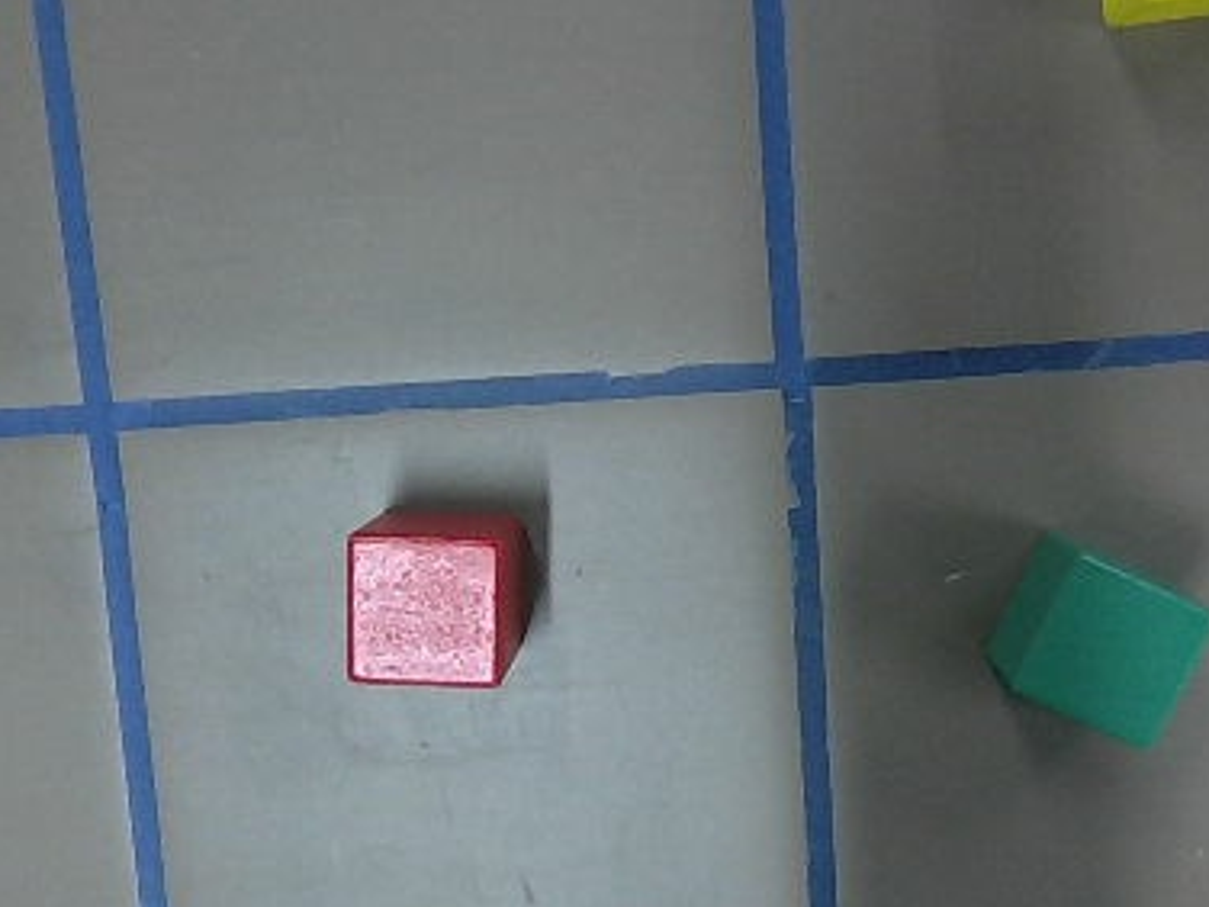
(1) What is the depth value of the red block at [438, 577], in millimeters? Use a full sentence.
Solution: In this image, the depth of the red block at [438, 577] is roughly 476 millimeters.
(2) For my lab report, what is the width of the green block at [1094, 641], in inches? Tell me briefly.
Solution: In reality, the green block at [1094, 641] is 2.4 inches wide.
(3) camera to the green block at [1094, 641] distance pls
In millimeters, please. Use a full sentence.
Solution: Looking through the camera, the green block at [1094, 641] is about 489 millimeters away.
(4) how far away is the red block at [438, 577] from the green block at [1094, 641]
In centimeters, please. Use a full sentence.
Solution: The direct distance between the green block at [1094, 641] and the red block at [438, 577] works out to 21.2 centimeters.
